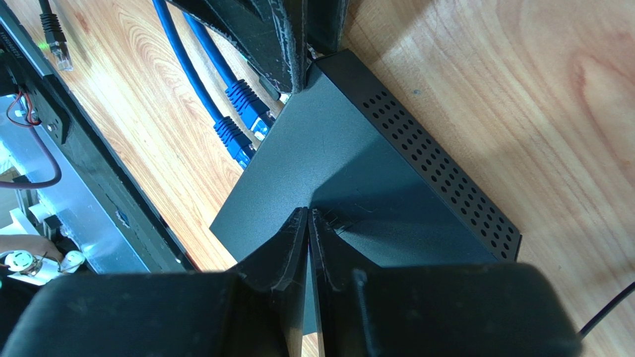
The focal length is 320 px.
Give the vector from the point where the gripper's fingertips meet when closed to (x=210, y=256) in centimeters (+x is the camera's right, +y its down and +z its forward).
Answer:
(-10.2, 6.1, 16.8)

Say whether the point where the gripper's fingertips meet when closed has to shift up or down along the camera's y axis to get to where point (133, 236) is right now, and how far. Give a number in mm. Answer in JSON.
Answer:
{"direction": "down", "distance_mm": 62}

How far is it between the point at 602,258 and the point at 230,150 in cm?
16.8

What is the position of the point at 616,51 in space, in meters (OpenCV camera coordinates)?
(0.081, -0.033, 0.085)

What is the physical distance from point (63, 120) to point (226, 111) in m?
0.292

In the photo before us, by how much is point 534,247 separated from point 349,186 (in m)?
0.075

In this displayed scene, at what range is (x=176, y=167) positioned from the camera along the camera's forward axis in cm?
27.0

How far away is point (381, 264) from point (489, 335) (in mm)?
111

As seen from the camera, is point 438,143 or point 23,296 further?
point 23,296

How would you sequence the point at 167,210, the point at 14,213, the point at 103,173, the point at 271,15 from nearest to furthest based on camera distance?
1. the point at 271,15
2. the point at 167,210
3. the point at 103,173
4. the point at 14,213

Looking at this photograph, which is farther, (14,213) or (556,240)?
(14,213)

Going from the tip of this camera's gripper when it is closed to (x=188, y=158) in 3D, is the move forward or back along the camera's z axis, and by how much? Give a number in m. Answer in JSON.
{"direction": "forward", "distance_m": 0.100}

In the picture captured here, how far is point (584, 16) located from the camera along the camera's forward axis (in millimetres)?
85

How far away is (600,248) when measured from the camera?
108mm

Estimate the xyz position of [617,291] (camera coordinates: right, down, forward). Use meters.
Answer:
(0.107, 0.040, 0.112)

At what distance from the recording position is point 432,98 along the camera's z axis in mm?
119

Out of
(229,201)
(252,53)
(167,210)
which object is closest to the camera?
(252,53)

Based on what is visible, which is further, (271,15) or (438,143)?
(438,143)

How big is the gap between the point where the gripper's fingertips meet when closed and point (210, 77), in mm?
105

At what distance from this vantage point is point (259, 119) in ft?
0.505

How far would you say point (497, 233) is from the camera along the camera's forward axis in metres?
0.113

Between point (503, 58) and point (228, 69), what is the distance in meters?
0.121

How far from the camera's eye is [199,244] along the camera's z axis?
12.51 inches

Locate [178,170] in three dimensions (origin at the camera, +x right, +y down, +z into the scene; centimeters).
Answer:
(-11.4, -0.6, 26.9)

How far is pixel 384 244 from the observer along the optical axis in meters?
0.131

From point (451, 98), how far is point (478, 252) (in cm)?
5.5

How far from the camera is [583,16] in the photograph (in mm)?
85
